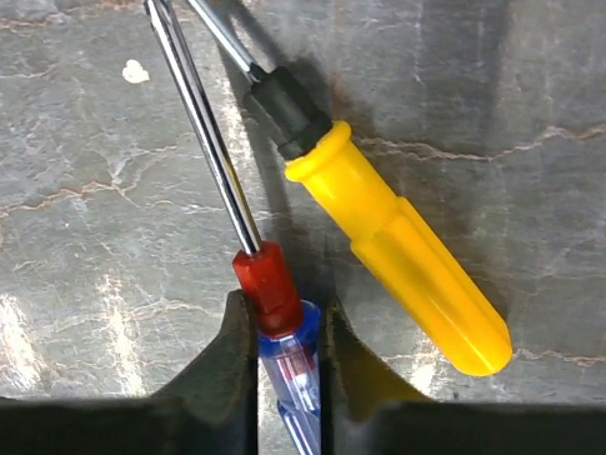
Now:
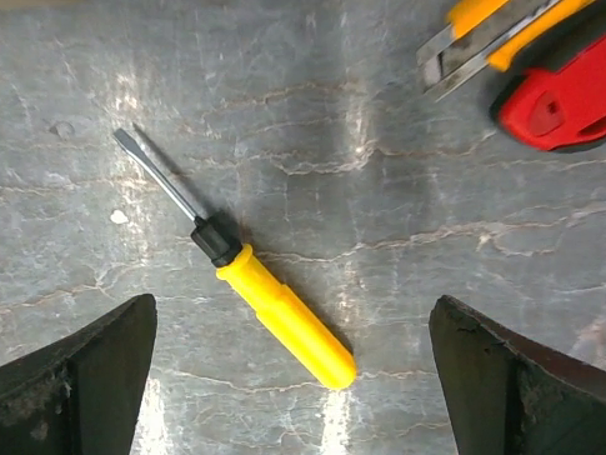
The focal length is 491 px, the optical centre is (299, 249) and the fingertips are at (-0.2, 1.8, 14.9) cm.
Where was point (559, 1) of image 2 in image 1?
out of view
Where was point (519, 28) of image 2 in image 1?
out of view
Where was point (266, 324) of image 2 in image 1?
[368, 263]
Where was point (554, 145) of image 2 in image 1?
out of view
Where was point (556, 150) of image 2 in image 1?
out of view
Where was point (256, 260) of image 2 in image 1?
[357, 152]
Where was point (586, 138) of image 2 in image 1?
out of view
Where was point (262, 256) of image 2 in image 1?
[368, 147]
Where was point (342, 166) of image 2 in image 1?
out of view
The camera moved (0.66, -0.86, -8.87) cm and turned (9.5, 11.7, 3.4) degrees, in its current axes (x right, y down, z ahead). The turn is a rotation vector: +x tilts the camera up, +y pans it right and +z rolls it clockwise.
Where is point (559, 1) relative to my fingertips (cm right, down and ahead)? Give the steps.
Same point in image 1: out of view, so can't triangulate
Depth ≈ 16.6 cm
Right of the camera ≈ 8.9 cm
Down from the camera ≈ -8.5 cm
From the fingertips = (right, down, depth) - fingertips = (8.9, -8.5, 16.6) - (-0.2, 1.8, 14.9) = (9.1, -10.3, 1.7) cm
Would the fingertips close on that exact spot? no
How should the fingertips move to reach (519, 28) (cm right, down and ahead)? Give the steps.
Same point in image 1: out of view, so can't triangulate
Depth ≈ 17.0 cm
Right of the camera = (x - centre x) · depth / focal length = (519 - 299) · 17.0 / 491 = 7.6 cm
Down from the camera = (y - centre y) · depth / focal length = (28 - 249) · 17.0 / 491 = -7.7 cm
From the fingertips = (right, down, depth) - fingertips = (7.6, -7.7, 17.0) - (-0.2, 1.8, 14.9) = (7.8, -9.5, 2.1) cm
Would the fingertips close on that exact spot? no
